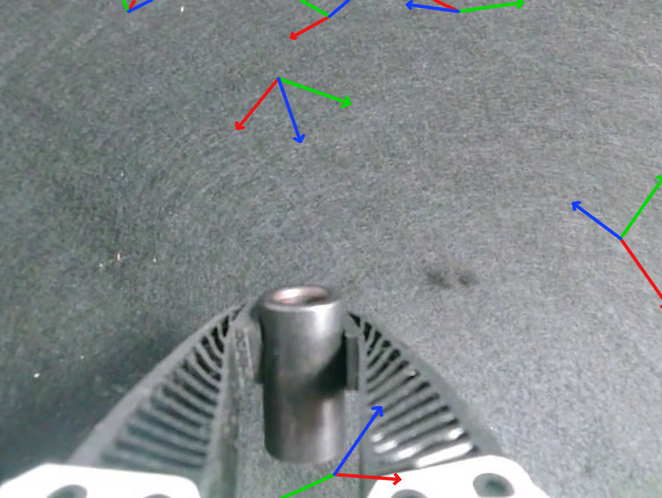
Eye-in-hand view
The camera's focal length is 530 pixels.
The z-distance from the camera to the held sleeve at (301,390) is 12 cm.
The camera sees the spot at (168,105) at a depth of 19 cm.
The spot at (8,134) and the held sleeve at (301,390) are 14 cm apart.
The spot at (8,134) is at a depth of 18 cm.
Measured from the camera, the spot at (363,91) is 21 cm away.
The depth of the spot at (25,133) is 18 cm.
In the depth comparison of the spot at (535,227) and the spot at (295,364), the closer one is the spot at (295,364).
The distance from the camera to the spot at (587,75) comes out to 23 cm.
